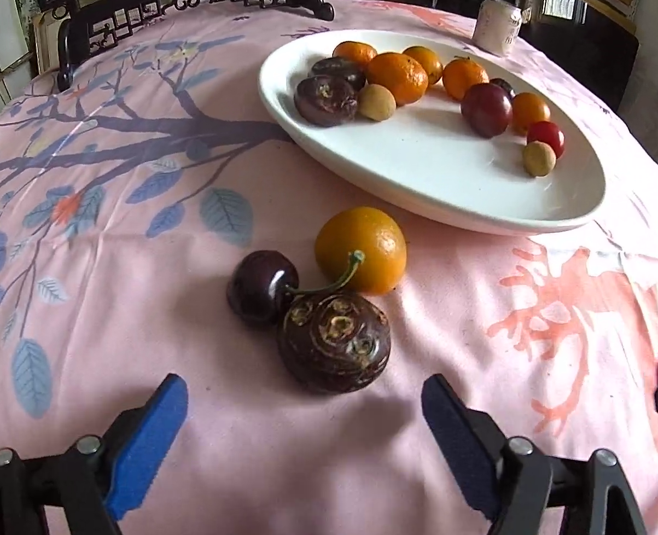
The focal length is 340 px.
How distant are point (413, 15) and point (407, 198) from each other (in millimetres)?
542

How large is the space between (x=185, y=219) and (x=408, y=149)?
136mm

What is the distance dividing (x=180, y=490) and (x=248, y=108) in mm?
231

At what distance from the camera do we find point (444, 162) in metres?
0.192

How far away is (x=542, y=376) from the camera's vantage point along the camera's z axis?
0.126m

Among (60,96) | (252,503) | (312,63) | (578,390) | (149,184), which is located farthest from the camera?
(60,96)

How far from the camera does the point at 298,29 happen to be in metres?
0.336

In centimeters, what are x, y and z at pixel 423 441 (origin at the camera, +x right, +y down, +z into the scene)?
(3.6, 6.4, 11.0)

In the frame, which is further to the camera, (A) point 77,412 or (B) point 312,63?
(B) point 312,63

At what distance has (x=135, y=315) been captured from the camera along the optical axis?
0.127 metres

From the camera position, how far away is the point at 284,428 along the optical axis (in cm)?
11.0

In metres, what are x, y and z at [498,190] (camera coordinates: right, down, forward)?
(0.104, -0.048, 0.184)

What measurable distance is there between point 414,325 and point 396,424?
0.139ft

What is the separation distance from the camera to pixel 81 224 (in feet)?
0.504

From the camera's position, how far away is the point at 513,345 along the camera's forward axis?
0.134 m

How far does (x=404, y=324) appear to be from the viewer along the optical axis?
13.6 cm

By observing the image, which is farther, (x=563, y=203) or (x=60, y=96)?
(x=60, y=96)

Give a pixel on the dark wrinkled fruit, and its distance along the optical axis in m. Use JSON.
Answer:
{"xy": [334, 343], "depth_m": 0.108}
